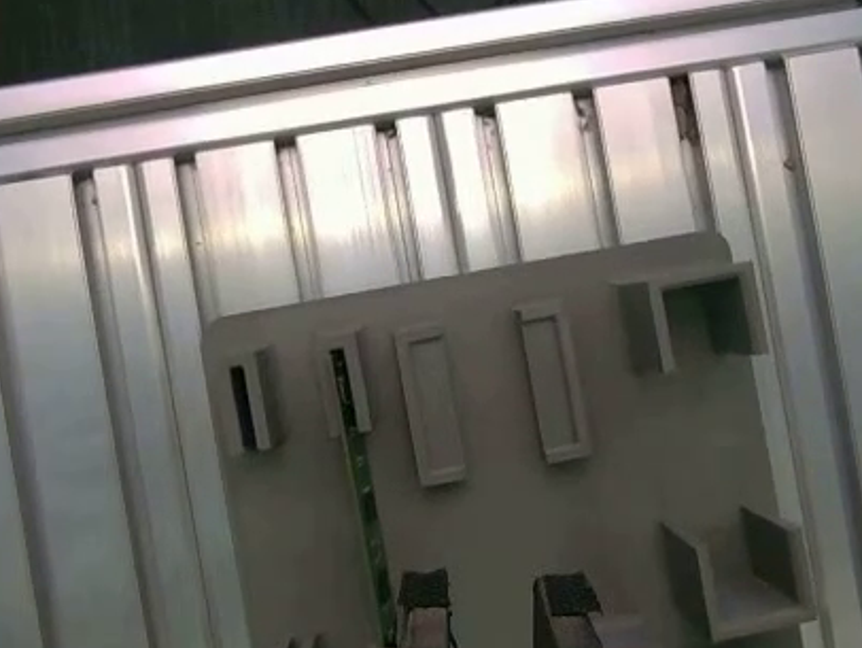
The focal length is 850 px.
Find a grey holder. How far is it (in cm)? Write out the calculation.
Pixel: (737, 574)
Edge pixels: (673, 586), (805, 561)
Span in the image = √((805 - 673)² + (586 - 561)²) = 134 px
Physical span ≈ 4.8 cm
Distance from the camera = focal length · physical span / span in the image = 850 · 4.8 / 134 = 30.4 cm
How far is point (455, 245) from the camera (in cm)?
33.1
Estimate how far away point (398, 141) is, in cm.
33.4
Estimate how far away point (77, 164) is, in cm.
32.6
